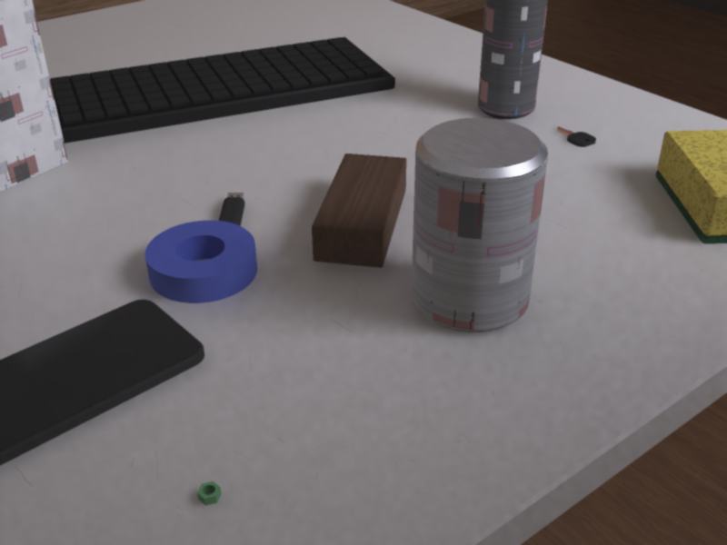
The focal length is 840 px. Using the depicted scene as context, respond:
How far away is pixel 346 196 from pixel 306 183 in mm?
87

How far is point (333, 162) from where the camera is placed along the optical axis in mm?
699

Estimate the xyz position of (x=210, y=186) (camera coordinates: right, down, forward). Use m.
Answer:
(-0.121, -0.068, 0.665)

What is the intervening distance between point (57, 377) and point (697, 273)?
40.5 centimetres

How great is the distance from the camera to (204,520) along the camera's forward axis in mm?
393

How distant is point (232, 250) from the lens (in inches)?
21.71

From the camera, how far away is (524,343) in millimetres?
499

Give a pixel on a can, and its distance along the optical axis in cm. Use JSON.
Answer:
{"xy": [476, 222], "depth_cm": 46.1}

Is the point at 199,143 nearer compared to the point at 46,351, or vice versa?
the point at 46,351

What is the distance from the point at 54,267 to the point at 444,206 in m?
0.277

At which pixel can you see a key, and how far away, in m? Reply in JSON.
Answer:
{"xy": [578, 137], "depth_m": 0.727}

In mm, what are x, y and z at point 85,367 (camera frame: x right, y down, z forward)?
(-155, 53, 471)

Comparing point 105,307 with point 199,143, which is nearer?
point 105,307

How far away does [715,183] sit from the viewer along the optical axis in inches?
22.80

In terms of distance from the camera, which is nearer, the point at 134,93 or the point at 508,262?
the point at 508,262

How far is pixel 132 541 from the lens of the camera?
0.383m

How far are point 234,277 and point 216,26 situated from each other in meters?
0.552

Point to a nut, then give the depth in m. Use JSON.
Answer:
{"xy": [209, 489], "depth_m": 0.405}

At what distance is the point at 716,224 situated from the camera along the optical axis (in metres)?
0.580

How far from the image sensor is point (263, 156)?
708mm
